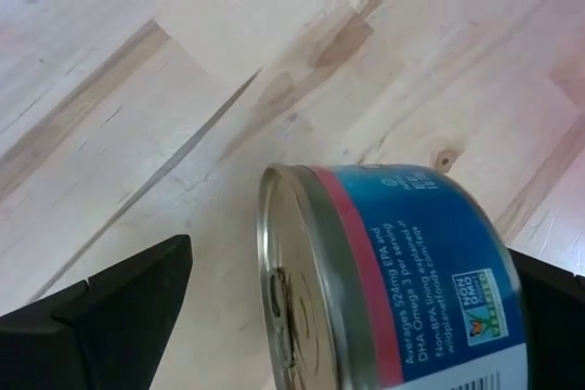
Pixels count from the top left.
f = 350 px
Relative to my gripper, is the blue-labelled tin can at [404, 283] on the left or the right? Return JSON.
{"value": "right"}
